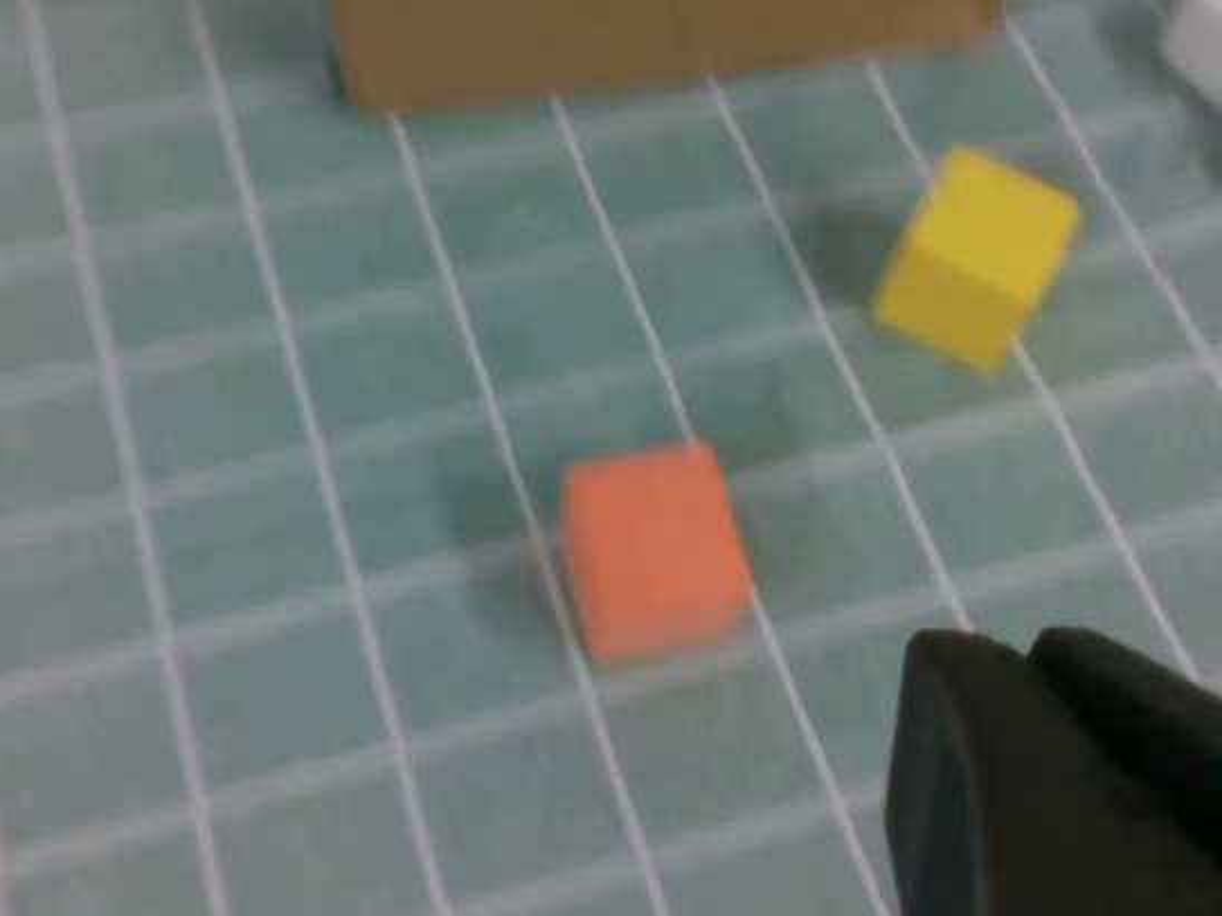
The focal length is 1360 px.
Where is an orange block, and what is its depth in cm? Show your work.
Position in the image: (649, 532)
Edge pixels: (634, 454), (674, 646)
Apparent size = sqrt((674 - 634)^2 + (646 - 454)^2) = 196 px
Physical size ≈ 4.8 cm
Depth = focal length * physical size / apparent size = 1360 * 4.8 / 196 = 33.3 cm
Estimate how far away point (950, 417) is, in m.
0.368
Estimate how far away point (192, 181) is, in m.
0.407
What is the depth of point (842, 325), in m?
0.382
